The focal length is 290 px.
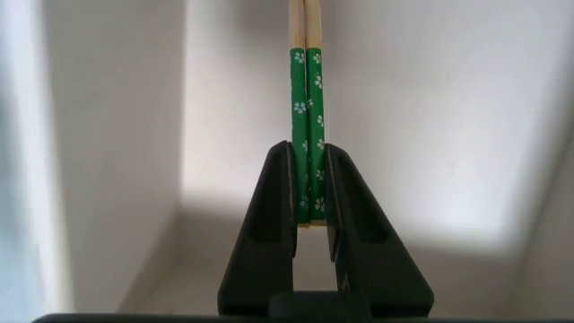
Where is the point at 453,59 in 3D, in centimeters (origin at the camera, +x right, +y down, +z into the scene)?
(13.6, -8.2, 23.6)

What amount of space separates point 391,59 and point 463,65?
5.7 cm

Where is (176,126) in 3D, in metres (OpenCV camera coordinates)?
(-0.100, -0.032, 0.267)

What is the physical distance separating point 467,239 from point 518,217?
0.145 ft

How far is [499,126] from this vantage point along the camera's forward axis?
9.56 inches

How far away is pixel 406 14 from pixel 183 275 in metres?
0.30

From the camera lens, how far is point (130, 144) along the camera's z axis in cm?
21.6

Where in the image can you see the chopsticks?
(306,81)

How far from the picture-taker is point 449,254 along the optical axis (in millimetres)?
269

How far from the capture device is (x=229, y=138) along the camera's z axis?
279mm

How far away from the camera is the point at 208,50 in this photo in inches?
10.20

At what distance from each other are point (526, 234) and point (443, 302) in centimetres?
9.6

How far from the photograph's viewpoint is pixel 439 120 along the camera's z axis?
0.25m

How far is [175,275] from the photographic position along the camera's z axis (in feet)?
0.89

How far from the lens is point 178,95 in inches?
10.29
